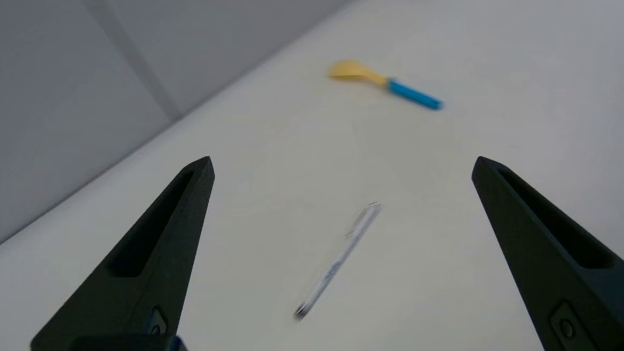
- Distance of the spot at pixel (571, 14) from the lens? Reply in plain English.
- It's 19.3 in away.
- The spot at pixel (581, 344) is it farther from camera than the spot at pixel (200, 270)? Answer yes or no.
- No.
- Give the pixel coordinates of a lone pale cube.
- I can't tell, because I don't see any lone pale cube.
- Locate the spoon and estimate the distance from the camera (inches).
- (383, 83), 18.8 in
